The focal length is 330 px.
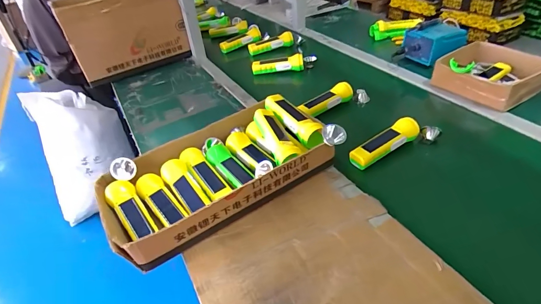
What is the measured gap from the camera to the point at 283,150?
619 mm

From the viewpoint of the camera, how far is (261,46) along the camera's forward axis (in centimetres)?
119.3

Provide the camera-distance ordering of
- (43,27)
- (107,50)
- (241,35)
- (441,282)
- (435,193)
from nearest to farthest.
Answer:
(441,282)
(435,193)
(107,50)
(241,35)
(43,27)

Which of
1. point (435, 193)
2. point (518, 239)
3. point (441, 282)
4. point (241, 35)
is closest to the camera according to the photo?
point (441, 282)

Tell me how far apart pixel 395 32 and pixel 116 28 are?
3.054ft

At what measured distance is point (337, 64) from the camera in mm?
1066

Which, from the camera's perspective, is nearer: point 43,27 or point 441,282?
point 441,282

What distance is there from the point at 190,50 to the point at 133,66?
0.654 feet

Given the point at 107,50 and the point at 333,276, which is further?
the point at 107,50

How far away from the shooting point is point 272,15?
5.272 ft

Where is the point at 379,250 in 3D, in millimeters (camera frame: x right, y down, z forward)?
(168, 153, 510)

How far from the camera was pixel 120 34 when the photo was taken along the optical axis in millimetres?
1074

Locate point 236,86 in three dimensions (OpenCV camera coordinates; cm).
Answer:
(-10.3, -20.0, 100.6)

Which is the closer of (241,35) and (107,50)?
(107,50)

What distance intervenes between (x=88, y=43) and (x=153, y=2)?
0.811 ft

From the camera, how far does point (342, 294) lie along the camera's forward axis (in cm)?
46.5

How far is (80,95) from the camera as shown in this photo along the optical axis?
1567 millimetres

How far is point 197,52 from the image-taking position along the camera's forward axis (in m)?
1.17

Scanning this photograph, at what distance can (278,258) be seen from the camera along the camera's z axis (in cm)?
52.5

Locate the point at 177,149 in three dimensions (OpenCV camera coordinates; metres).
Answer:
(-0.189, -0.006, 0.674)

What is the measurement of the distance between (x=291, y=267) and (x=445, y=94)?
65.3cm

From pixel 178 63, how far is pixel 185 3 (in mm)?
200

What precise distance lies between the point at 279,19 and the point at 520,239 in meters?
1.25
